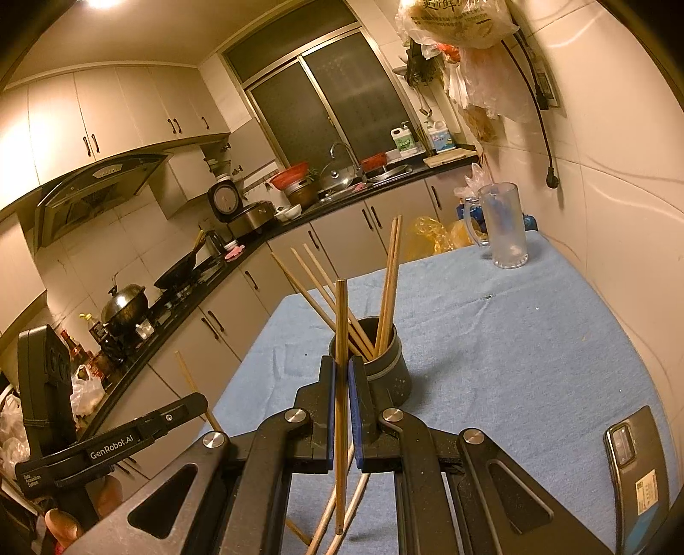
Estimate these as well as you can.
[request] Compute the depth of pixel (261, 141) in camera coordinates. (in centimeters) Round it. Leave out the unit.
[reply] 180
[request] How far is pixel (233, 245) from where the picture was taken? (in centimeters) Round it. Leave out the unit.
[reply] 176
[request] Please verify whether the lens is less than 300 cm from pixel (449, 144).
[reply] Yep.
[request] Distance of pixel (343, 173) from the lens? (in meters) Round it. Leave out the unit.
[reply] 1.89
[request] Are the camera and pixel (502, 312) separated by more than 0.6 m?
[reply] Nope.
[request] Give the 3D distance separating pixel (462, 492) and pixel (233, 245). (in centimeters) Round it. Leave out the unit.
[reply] 193
